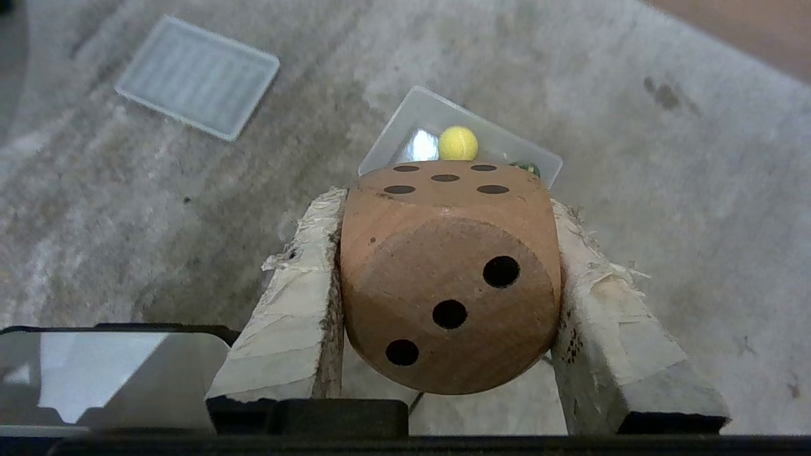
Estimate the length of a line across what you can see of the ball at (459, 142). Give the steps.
Real size ≈ 6.2 cm
Endpoints: (438, 142), (477, 142)
Apparent size = 477 − 438 = 39 px
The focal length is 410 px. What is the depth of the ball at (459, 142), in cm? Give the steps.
Distance = focal length × real size ÷ apparent size = 410 × 6.2 ÷ 39 = 65.2 cm
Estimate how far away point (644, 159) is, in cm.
68.7
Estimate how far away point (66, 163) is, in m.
0.740
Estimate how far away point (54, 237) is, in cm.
70.6
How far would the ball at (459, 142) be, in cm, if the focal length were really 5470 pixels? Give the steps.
Distance = focal length × real size ÷ apparent size = 5470 × 6.2 ÷ 39 = 869.6 cm
